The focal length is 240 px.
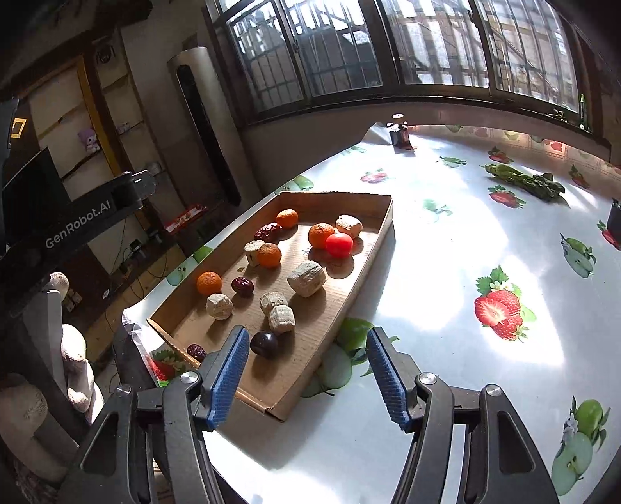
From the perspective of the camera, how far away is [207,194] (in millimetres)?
1868

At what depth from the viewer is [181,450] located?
0.126ft

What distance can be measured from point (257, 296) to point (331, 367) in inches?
4.94

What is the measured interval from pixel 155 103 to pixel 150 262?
4.137ft

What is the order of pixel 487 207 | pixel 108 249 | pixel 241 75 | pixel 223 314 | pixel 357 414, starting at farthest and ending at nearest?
pixel 241 75 > pixel 108 249 > pixel 487 207 > pixel 223 314 > pixel 357 414

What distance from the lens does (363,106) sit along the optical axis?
1.226 meters

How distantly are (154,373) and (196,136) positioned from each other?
195.6cm

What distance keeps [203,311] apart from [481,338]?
12.05 inches

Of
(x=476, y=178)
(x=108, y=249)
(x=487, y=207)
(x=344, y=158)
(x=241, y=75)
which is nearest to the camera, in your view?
(x=487, y=207)

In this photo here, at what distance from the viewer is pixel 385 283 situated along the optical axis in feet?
0.794

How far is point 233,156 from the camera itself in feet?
5.850

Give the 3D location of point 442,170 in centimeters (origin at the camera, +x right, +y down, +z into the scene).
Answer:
(28.1, -17.9, 43.4)

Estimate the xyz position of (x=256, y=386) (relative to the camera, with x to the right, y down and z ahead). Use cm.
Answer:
(-4.7, 11.7, 18.1)

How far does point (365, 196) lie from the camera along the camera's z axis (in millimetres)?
330

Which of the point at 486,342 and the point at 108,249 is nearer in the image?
the point at 486,342

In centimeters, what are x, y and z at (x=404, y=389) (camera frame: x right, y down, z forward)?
(3.3, 4.7, 6.8)

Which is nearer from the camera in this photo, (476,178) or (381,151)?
(476,178)

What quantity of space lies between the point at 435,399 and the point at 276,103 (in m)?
2.231

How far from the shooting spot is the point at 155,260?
141.8 cm

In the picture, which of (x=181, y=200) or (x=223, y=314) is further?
(x=181, y=200)

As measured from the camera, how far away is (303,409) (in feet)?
0.518

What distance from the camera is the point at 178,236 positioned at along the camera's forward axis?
132.7cm

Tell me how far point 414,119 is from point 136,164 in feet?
6.444
